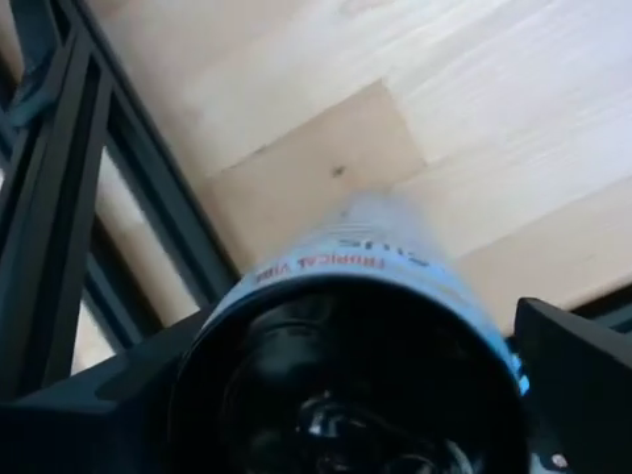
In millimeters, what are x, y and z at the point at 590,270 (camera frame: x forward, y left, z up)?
(206, -137, -17)

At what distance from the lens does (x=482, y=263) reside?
0.705 feet

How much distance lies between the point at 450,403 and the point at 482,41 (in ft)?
0.589

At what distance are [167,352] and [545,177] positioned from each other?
193mm

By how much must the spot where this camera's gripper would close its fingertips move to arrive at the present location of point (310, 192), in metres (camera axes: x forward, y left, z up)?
(0.114, 0.017, 0.043)

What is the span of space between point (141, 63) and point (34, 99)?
7.5 centimetres

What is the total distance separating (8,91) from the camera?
230 mm

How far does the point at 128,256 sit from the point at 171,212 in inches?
1.89

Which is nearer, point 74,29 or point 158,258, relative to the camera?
point 74,29

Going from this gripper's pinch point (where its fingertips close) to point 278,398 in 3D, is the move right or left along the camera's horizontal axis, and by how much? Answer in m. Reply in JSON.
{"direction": "left", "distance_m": 0.021}

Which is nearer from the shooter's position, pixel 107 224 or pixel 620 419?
pixel 620 419

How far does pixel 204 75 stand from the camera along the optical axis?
0.220 meters

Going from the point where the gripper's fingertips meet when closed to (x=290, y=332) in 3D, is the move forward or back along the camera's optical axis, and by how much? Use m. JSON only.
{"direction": "back", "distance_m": 0.035}

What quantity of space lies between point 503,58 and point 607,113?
0.055m

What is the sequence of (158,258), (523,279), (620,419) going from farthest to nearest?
(158,258) > (523,279) > (620,419)

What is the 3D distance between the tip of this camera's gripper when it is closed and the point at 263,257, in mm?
132

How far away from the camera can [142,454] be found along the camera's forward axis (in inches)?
2.55

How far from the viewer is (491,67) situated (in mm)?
196

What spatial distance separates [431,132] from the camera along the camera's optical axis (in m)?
0.207

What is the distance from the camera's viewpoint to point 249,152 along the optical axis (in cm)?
22.4

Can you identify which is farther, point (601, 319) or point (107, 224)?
point (107, 224)

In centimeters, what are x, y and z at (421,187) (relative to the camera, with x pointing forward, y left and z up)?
(21.2, -5.3, 2.5)

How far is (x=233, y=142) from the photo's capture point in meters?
0.224

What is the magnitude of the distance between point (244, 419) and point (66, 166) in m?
0.121

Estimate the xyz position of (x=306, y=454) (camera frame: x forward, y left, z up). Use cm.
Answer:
(7.5, 0.2, -3.9)

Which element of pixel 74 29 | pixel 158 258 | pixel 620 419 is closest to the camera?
pixel 620 419

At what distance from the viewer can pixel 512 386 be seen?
0.229 feet
